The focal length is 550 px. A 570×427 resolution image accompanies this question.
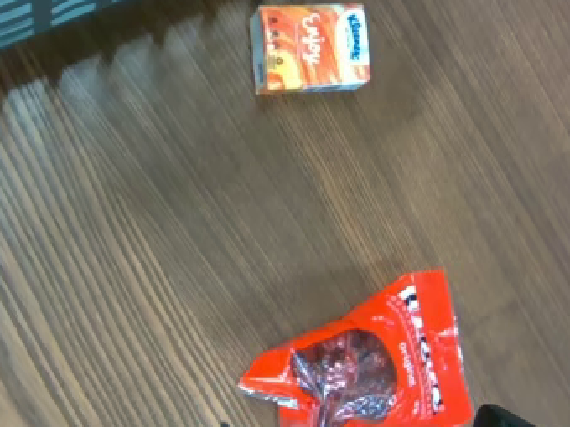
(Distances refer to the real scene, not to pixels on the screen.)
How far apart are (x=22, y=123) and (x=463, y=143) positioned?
1.031 feet

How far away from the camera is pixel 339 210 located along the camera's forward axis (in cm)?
39.6

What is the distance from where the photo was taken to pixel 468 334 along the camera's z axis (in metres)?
0.431

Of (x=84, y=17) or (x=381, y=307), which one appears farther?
(x=381, y=307)

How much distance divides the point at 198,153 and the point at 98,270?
0.101 m

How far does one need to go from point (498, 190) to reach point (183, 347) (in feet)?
0.874

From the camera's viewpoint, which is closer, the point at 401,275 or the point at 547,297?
the point at 401,275

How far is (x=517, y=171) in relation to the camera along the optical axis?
451 millimetres

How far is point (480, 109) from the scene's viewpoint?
0.441m

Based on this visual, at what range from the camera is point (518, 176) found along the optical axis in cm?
45.1

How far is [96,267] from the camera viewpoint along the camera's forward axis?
333 millimetres

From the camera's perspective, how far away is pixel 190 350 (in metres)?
0.353

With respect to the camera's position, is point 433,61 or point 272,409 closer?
point 272,409

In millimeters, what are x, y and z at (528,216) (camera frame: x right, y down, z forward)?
(185, 4, 453)

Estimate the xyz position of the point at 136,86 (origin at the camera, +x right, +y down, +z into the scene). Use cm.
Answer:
(-9.6, -8.3, 34.7)

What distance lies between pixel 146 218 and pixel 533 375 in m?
0.324

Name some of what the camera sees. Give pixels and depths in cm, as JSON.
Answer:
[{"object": "red packet", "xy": [373, 367], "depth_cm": 35.4}]

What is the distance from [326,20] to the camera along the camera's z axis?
0.366 m
